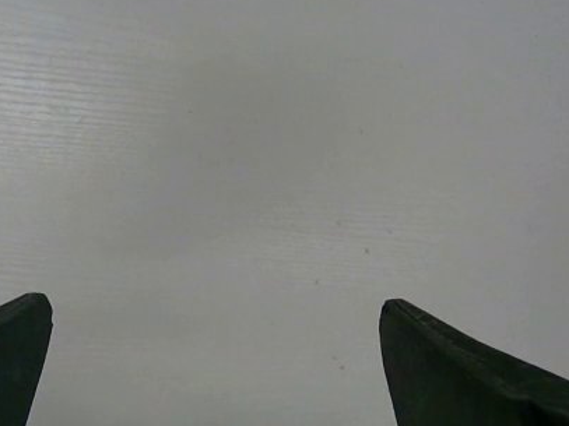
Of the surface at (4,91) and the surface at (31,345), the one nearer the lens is the surface at (31,345).
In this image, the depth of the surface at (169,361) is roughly 29.3 cm.
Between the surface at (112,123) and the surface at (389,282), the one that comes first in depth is the surface at (112,123).
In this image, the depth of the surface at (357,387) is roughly 33.4 cm.
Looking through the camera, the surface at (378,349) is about 34.2 cm away.
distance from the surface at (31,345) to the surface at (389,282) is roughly 25.5 cm
